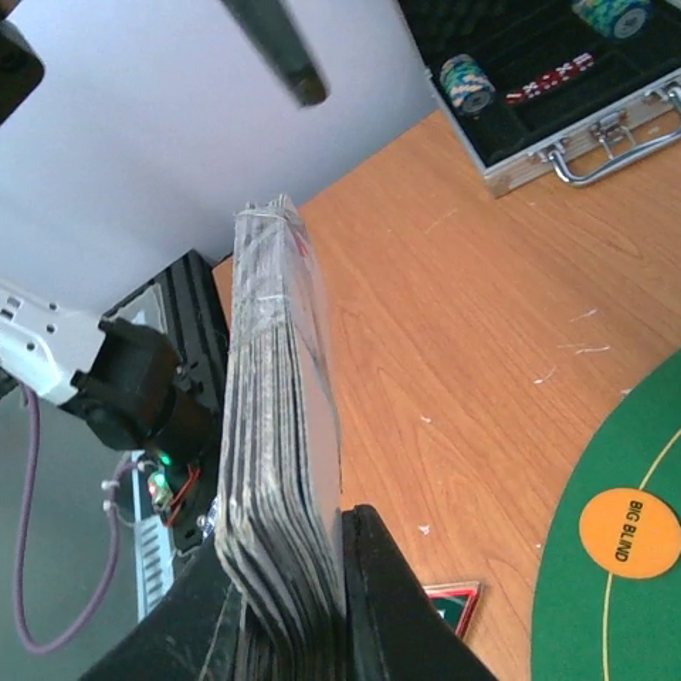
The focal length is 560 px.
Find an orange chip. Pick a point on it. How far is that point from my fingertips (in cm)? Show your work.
Where the fingertips would meet: pixel (304, 527), depth ≈ 9.6 cm
Orange chip: pixel (632, 535), depth ≈ 29.8 cm
Forward = object depth - fingertip depth = 29.8 - 9.6 = 20.2 cm
Right of the fingertips ≈ 18.1 cm
Down from the fingertips ≈ 7.5 cm
Distance = √(forward² + right² + down²) = √(20.2² + 18.1² + 7.5²) = 28.1 cm
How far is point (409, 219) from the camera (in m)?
0.549
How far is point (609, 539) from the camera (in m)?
0.302
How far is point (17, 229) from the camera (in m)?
0.663
